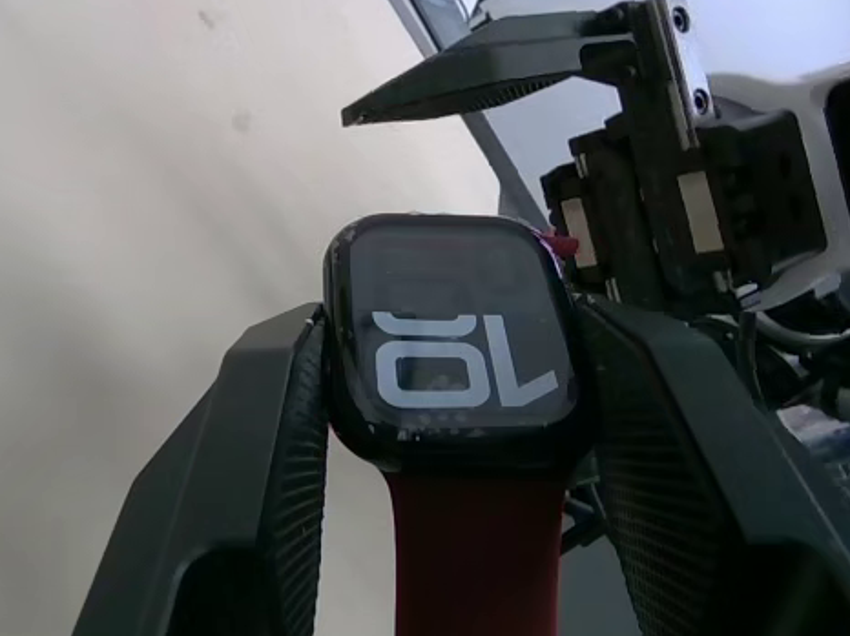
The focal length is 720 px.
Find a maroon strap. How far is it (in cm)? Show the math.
Pixel: (476, 540)
Edges: (396, 583), (557, 583)
Size in the image = 557 − 396 = 161 px
Physical size ≈ 1.9 cm
Distance from the camera = focal length × physical size / size in the image = 720 × 1.9 / 161 = 8.5 cm
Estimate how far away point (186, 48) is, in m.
0.292
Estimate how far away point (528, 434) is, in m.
0.085
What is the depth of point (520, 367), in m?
0.091
